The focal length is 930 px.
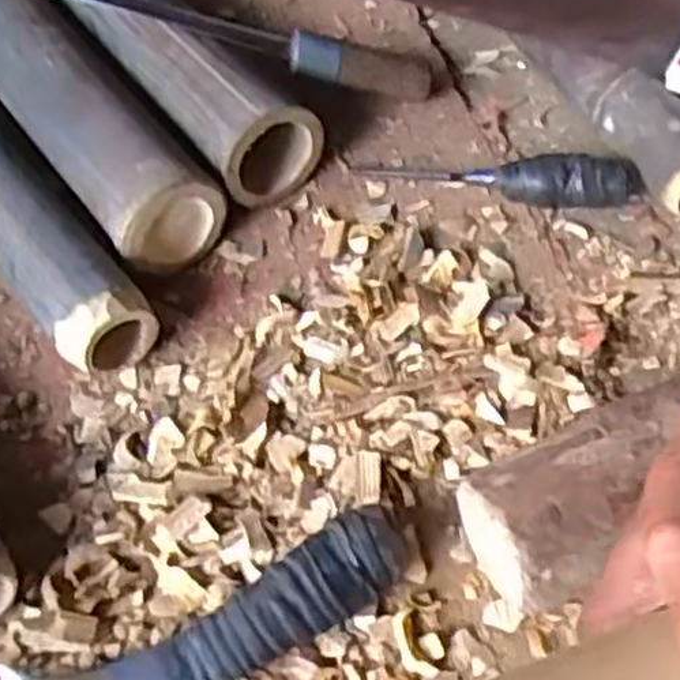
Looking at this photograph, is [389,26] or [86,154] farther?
[389,26]

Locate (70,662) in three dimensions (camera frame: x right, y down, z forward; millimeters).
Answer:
(-137, 163, 502)

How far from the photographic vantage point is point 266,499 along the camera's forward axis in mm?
539

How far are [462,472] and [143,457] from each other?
0.186 metres

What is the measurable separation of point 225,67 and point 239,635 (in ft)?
1.194

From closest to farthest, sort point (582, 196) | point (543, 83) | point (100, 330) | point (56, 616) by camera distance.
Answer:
point (56, 616) → point (100, 330) → point (582, 196) → point (543, 83)

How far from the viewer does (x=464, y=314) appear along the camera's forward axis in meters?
0.579

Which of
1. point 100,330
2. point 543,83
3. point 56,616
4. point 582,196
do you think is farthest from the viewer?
point 543,83

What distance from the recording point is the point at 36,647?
503 mm

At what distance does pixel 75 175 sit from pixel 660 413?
402mm

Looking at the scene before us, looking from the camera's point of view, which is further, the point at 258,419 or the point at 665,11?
the point at 665,11

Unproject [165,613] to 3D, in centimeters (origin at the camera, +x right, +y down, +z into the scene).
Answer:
(-9.1, 14.3, 51.3)

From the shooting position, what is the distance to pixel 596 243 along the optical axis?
2.029 feet

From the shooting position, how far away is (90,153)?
59.9cm

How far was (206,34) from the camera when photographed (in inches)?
25.73

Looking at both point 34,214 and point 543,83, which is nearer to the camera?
point 34,214

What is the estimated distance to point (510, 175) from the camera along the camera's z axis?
0.628 m

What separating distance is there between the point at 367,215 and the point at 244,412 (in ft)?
0.553

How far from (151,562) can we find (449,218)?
0.290m

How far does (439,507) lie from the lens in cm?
53.9

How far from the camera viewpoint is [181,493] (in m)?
0.535

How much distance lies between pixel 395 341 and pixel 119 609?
0.217 metres

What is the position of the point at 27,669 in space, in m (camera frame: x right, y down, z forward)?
(-0.157, 0.165, 0.498)
